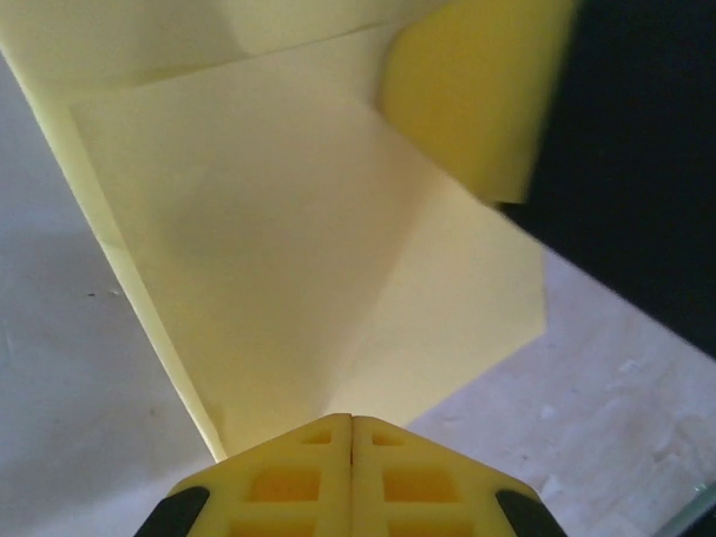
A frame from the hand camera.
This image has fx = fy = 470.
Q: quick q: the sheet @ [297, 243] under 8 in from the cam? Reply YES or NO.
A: YES.
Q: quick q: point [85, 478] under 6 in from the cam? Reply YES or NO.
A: YES.
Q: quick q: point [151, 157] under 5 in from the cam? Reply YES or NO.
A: YES.
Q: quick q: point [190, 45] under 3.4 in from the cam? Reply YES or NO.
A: YES.
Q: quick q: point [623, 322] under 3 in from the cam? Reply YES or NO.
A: NO.
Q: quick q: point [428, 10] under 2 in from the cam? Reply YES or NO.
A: NO.
